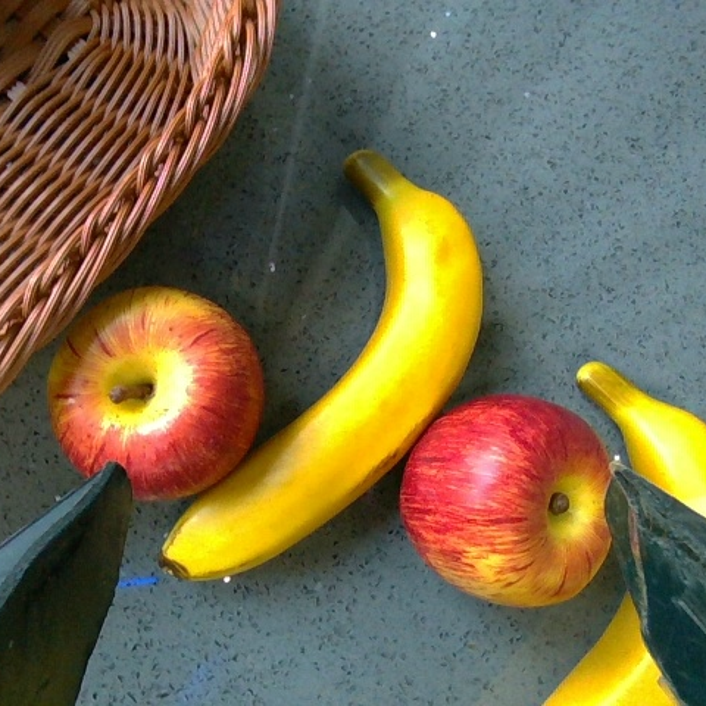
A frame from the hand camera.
Q1. For someone opposite the camera, to bring the banana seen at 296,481 closer to the apple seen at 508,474, should I say move it to your left or right?
A1. Left.

Q2. If the apple tows the banana behind it, which way is the pair heading in the image, right or left?
A2. Right.

Q3. Were the photo reflected across its vertical midline, where would the wicker basket seen at 21,136 end up, left or right?
A3. Right.

